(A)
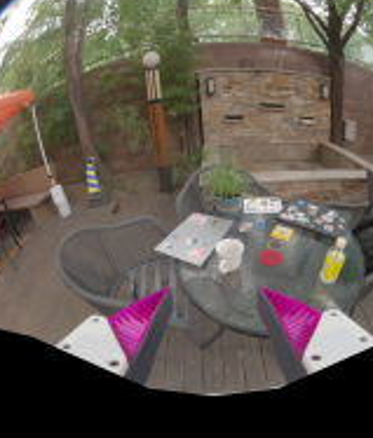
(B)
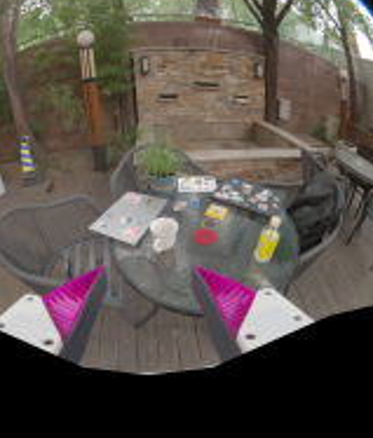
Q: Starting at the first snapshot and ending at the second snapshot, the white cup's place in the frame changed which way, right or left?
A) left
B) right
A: A)
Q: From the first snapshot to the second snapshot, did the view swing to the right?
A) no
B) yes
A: B)
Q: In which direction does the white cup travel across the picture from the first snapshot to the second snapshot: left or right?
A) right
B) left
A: B)
